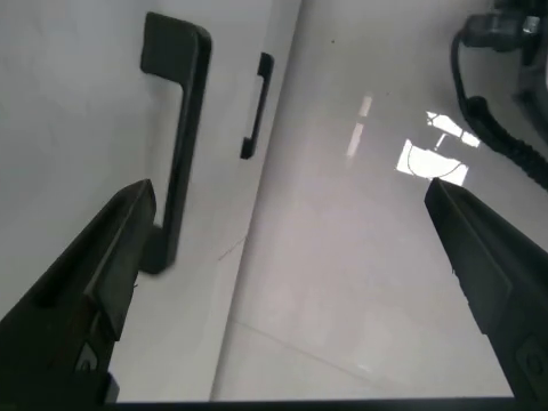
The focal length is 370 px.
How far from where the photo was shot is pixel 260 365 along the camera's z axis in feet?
2.342

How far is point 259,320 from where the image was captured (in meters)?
0.690

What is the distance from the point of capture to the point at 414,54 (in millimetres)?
500

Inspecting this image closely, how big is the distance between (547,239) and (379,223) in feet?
0.711

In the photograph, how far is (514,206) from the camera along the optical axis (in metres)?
0.501

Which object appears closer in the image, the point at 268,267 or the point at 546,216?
the point at 546,216

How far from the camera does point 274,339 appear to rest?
0.687 metres

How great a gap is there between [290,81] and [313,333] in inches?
16.72

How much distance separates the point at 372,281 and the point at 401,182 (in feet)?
0.540

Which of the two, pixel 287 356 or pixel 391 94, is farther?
pixel 287 356

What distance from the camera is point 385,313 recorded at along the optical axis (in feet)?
1.961

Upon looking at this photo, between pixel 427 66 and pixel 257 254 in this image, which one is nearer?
pixel 427 66

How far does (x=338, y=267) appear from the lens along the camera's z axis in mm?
609

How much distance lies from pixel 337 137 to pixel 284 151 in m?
0.085

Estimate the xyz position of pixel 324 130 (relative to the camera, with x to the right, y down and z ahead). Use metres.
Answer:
(0.076, -0.113, 0.565)

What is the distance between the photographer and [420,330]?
58.2 cm

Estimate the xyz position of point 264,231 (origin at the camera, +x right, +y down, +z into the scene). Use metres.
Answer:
(-0.017, 0.044, 0.640)

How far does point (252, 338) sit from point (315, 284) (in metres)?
0.179

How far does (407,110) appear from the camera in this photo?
519 millimetres

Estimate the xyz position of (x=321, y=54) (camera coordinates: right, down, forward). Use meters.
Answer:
(0.068, -0.219, 0.541)

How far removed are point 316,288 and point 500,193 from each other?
1.008 feet
